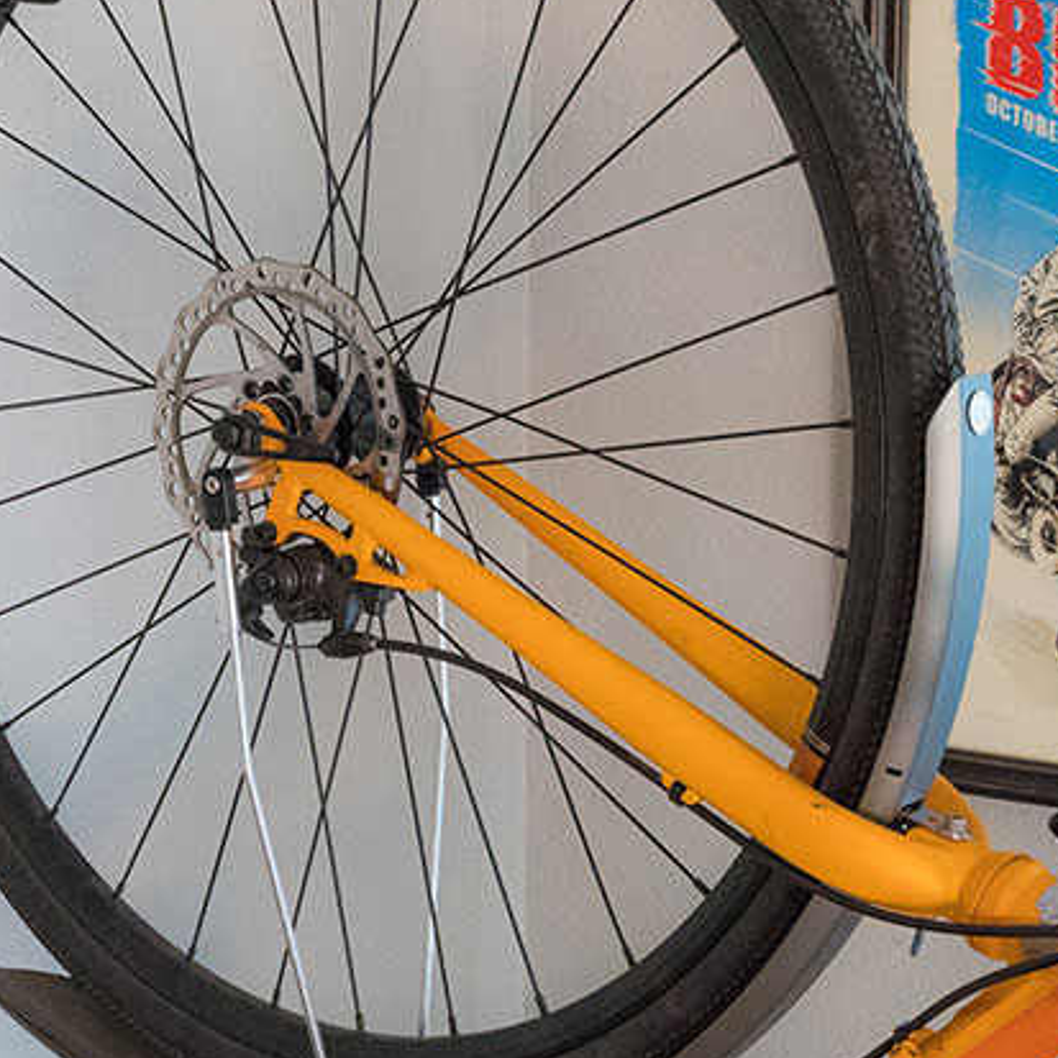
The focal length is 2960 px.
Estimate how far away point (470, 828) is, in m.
2.011
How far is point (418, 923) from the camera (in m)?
1.974
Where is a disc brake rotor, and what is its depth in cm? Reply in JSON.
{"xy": [280, 370], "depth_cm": 142.9}
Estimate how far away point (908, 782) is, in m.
1.254
